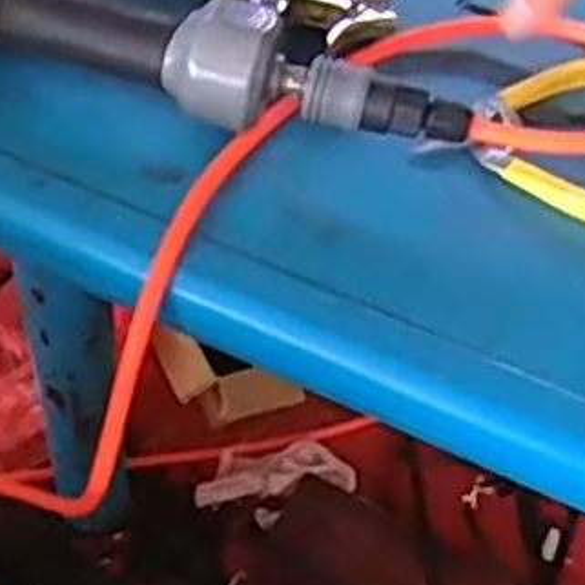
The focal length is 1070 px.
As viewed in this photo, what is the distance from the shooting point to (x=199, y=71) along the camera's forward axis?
0.468m

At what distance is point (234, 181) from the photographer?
0.490m

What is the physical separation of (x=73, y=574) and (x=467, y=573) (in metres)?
0.332

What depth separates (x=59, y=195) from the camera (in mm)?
469

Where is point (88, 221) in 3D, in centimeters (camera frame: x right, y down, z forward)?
(-9.0, -3.1, 46.4)

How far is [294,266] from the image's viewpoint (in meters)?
0.463

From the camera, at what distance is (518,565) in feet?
3.006

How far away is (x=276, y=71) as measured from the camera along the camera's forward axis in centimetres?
48.2

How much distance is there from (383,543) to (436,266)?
513 millimetres

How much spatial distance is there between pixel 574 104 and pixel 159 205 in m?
0.222

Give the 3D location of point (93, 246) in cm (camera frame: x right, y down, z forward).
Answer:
(-8.6, -2.0, 45.8)

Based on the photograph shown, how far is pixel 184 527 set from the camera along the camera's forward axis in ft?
3.011

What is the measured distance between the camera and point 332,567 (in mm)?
904

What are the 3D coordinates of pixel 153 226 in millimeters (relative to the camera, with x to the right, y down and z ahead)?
(-61, -29, 467)

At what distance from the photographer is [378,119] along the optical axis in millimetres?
476

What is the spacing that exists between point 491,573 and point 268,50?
23.07 inches
